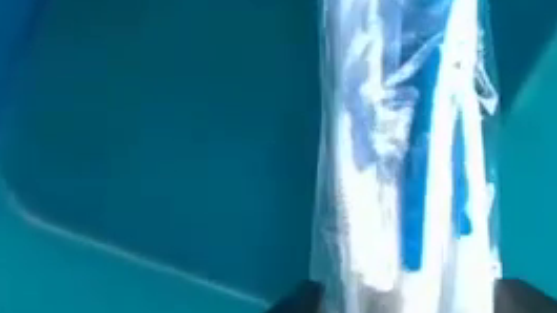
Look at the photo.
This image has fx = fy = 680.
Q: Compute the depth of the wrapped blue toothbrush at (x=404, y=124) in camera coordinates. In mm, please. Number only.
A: 93
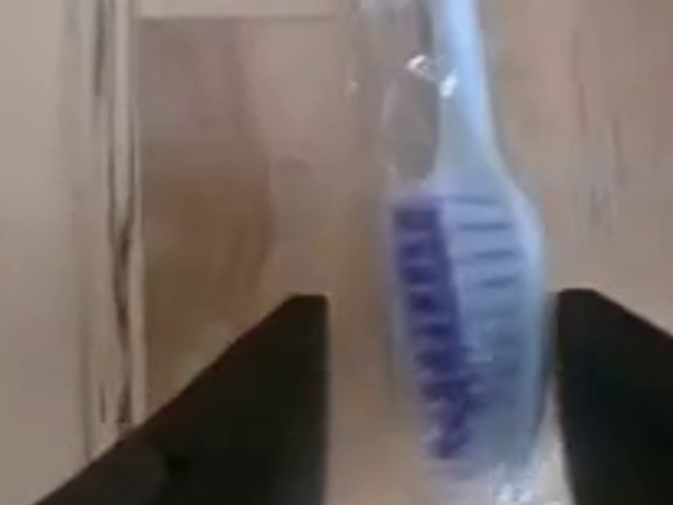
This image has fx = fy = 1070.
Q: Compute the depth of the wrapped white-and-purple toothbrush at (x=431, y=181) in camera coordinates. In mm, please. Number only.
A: 116
